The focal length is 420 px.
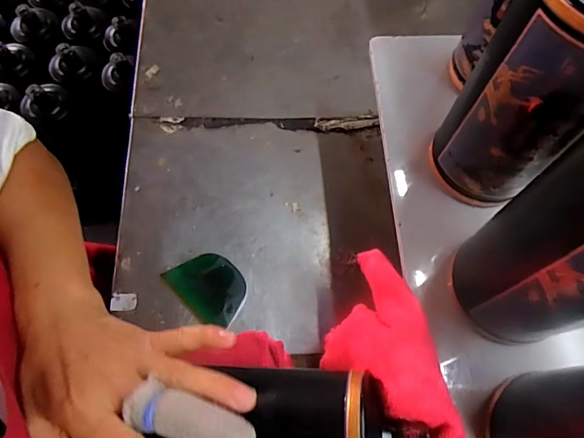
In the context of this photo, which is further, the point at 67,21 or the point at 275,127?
the point at 67,21

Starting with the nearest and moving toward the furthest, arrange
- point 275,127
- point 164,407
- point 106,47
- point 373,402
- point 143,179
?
point 164,407, point 373,402, point 143,179, point 275,127, point 106,47

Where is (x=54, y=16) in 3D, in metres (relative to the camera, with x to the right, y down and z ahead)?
(-0.422, -0.361, 0.753)

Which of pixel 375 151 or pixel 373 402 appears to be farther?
pixel 375 151

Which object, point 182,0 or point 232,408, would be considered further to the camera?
point 182,0

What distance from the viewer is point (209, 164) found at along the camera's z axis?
0.46m

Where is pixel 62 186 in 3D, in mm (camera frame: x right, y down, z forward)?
(-194, -27, 357)

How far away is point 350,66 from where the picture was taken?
0.54 m

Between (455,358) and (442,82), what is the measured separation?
0.24 m

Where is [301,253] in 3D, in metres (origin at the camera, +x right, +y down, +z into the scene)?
(0.009, 0.035, 0.428)

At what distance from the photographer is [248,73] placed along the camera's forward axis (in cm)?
52.2

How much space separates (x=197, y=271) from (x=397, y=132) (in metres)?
0.22

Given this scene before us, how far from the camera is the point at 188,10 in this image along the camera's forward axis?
0.55 m

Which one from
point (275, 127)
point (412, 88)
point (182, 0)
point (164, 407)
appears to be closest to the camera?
point (164, 407)

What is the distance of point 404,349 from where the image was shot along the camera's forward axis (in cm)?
25.4

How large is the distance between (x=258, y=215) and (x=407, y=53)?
21.3 cm

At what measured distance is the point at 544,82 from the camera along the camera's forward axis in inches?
8.49

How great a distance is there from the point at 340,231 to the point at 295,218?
0.05m

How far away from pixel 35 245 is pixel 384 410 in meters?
0.27

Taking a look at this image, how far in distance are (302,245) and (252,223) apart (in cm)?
5.7

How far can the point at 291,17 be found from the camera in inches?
21.99

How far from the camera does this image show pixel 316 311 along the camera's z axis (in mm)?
400

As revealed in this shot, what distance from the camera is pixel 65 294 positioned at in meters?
0.29
